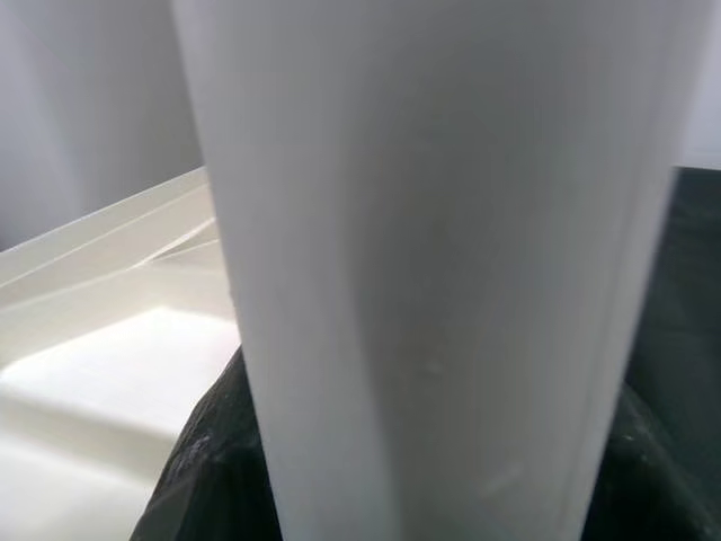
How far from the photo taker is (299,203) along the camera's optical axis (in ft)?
0.173

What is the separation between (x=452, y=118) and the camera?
0.046 meters

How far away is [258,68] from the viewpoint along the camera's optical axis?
51 mm

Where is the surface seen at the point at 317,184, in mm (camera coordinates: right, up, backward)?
(-5, 9, -51)

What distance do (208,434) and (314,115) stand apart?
0.043 meters

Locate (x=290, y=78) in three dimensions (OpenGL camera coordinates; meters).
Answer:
(-0.008, 0.020, -0.049)

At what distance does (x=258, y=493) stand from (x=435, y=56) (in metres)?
0.058

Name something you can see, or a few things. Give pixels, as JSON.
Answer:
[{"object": "leg", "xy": [439, 271]}]

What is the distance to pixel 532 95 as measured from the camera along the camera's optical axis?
0.048 metres

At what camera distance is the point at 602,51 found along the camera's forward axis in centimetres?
6.6

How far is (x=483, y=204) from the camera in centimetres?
4.9

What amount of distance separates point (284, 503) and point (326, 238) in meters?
0.038

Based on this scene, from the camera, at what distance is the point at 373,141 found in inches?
1.87

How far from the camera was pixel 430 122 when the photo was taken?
0.046 metres
